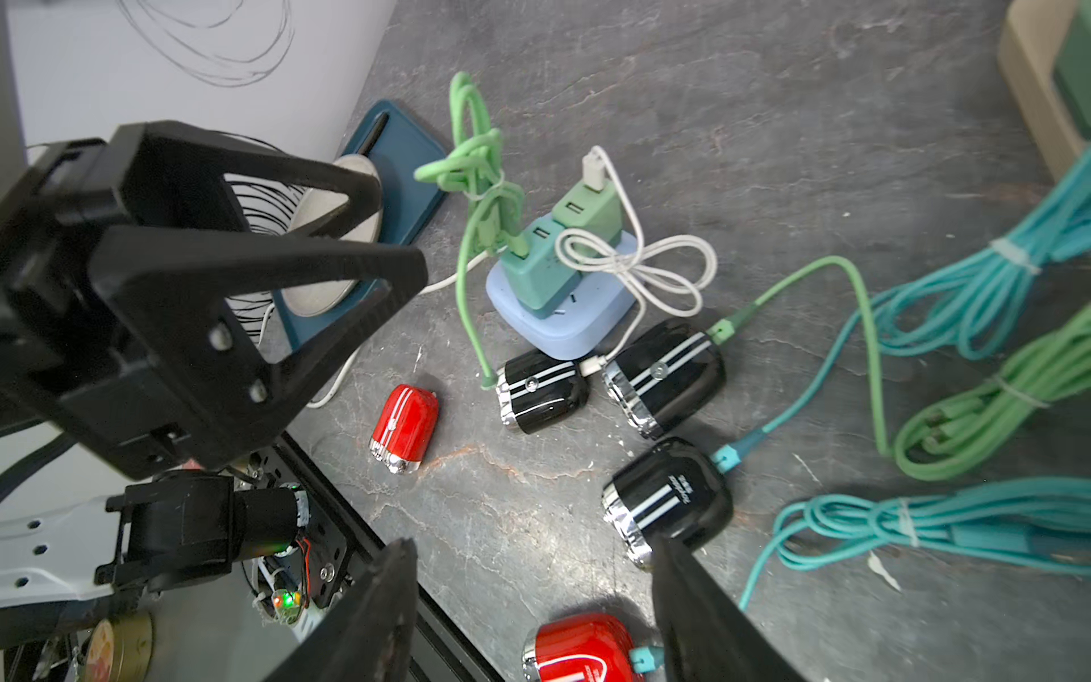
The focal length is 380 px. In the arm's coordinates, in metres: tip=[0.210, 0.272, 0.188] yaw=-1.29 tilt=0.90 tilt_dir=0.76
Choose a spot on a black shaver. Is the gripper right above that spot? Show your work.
Black shaver: at (666, 502)
Where the gripper would land: (666, 509)
Offset right in the image ≈ 0.000 m
Offset up in the image ≈ 0.004 m
Image right, in the arm's axes = (cos(yaw), sin(yaw)) = (cos(-1.29), sin(-1.29)) = (0.277, -0.961)
Image up, in the arm's axes = (-sin(yaw), cos(yaw)) = (0.961, 0.277)
Move = offset right · image right + offset up · image up = 0.000 · (0.277, -0.961) + 0.004 · (0.961, 0.277) = (0.004, 0.001) m
New position = tip + move = (0.210, 0.272) + (0.004, 0.001) = (0.214, 0.273) m
Distance to move = √(0.004² + 0.001²) = 0.004 m
Lined up (within 0.02 m)? 0.004 < 0.02, so yes
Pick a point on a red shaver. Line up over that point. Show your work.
Red shaver: at (581, 649)
Where the gripper would land: (666, 509)
Offset right in the image ≈ -0.057 m
Offset up in the image ≈ -0.075 m
Image right, in the arm's axes = (cos(yaw), sin(yaw)) = (cos(-1.29), sin(-1.29)) = (0.277, -0.961)
Image up, in the arm's axes = (-sin(yaw), cos(yaw)) = (0.961, 0.277)
Move = offset right · image right + offset up · image up = -0.057 · (0.277, -0.961) + (-0.075) · (0.961, 0.277) = (-0.088, 0.034) m
New position = tip + move = (0.210, 0.272) + (-0.088, 0.034) = (0.122, 0.306) m
Distance to move = √((-0.088)² + 0.034²) = 0.094 m
Lined up before moving (within 0.02 m)? 0.094 ≥ 0.02, so no
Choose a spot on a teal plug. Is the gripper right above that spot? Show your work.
Teal plug: at (646, 655)
Where the gripper would land: (666, 509)
Offset right in the image ≈ -0.022 m
Offset up in the image ≈ -0.075 m
Image right, in the arm's axes = (cos(yaw), sin(yaw)) = (cos(-1.29), sin(-1.29)) = (0.277, -0.961)
Image up, in the arm's axes = (-sin(yaw), cos(yaw)) = (0.961, 0.277)
Move = offset right · image right + offset up · image up = -0.022 · (0.277, -0.961) + (-0.075) · (0.961, 0.277) = (-0.078, 0.000) m
New position = tip + move = (0.210, 0.272) + (-0.078, 0.000) = (0.132, 0.272) m
Distance to move = √((-0.078)² + 0.000²) = 0.078 m
Lined up (within 0.02 m)? 0.078 ≥ 0.02, so no
